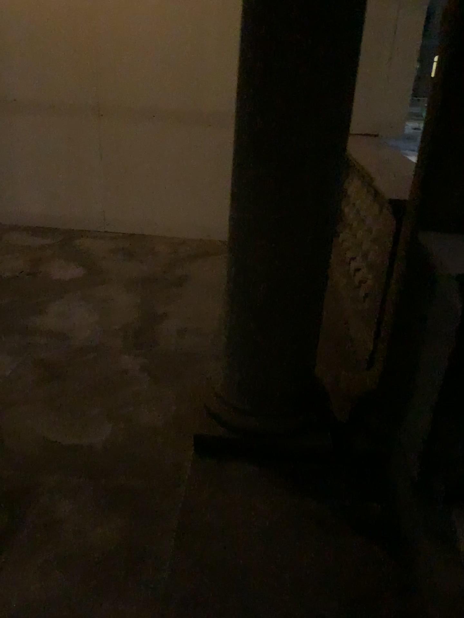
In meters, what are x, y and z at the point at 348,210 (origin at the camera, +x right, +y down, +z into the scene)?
(0.89, -0.70, 3.88)

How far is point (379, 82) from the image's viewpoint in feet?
13.5

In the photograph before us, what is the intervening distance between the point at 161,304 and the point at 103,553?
6.47ft

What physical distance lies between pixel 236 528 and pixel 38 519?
0.69 metres

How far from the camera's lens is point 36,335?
2.99m

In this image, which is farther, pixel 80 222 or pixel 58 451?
pixel 80 222

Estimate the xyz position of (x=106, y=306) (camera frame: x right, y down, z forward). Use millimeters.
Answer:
(-830, 29, 3410)

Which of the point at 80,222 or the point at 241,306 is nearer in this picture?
the point at 241,306

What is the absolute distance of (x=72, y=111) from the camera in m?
4.47

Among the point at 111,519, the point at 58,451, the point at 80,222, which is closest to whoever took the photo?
the point at 111,519

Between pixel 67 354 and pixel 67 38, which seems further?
pixel 67 38

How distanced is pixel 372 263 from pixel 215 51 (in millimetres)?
2206

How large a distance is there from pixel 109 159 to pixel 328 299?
2.51m

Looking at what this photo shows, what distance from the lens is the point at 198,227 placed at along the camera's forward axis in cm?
478

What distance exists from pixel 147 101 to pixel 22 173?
54.0 inches

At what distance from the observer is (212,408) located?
2.20m

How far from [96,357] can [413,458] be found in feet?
5.61

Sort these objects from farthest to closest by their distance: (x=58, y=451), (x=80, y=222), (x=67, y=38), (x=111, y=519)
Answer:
1. (x=80, y=222)
2. (x=67, y=38)
3. (x=58, y=451)
4. (x=111, y=519)

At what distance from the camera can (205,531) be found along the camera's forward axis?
5.82ft

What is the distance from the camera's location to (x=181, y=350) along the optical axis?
114 inches

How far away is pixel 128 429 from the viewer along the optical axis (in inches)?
88.7

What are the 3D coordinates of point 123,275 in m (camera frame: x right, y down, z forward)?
(-0.83, -0.21, 3.93)

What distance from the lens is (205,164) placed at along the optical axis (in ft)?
14.9
